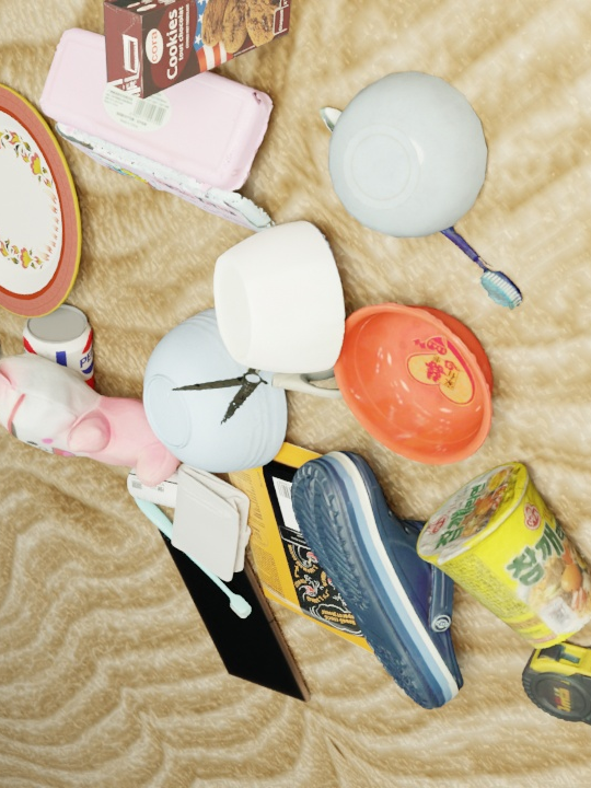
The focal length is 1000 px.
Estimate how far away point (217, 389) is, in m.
0.841
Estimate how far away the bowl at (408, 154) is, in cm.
63.8
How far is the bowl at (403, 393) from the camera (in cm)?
72.1
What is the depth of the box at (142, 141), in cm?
78.2
